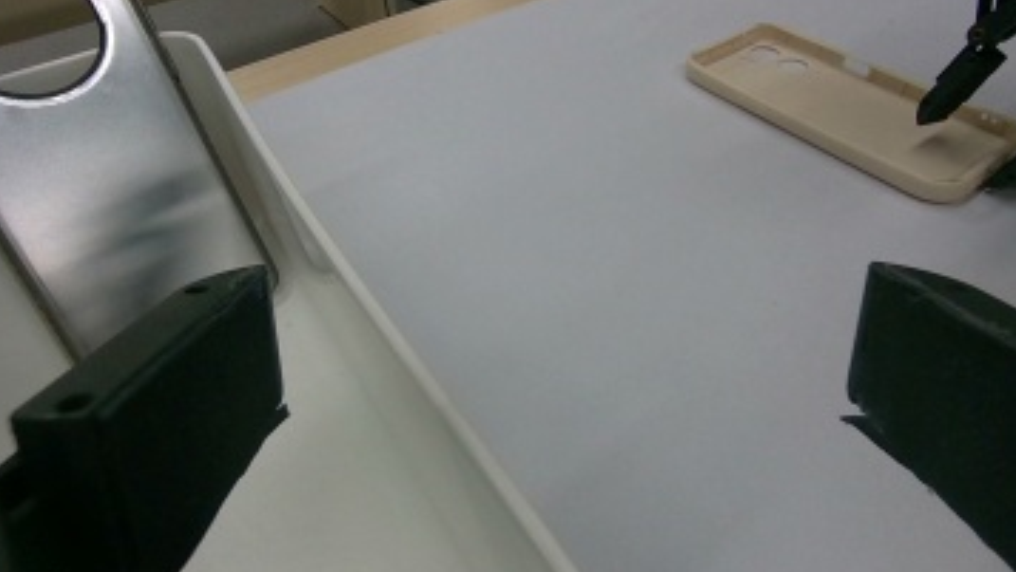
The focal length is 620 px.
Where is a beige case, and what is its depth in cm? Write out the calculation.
Location: (835, 101)
Edges: (698, 52), (991, 169)
Size in the image = √((991 - 698)² + (169 - 52)²) = 315 px
Physical size ≈ 17.2 cm
Depth = focal length · physical size / size in the image = 620 · 17.2 / 315 = 33.9 cm
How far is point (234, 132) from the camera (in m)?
0.237
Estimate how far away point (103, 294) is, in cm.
23.4
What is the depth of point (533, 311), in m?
0.257
